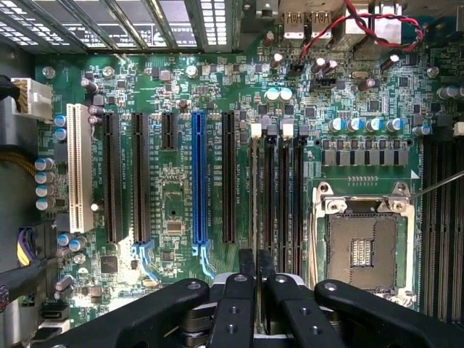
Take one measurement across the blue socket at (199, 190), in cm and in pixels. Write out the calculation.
Actual span ≈ 8.9 cm
Edges: (198, 111), (200, 245)
Span in the image = √((200 - 198)² + (245 - 111)²) = 134 px
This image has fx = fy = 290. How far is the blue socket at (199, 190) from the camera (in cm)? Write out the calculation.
Depth = focal length × actual span / span in the image = 290 × 8.9 / 134 = 19.3 cm
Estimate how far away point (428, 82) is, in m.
0.200
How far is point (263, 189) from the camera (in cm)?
20.0
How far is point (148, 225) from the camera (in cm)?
19.7
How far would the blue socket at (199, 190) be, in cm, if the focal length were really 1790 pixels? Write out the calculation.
Depth = focal length × actual span / span in the image = 1790 × 8.9 / 134 = 118.9 cm
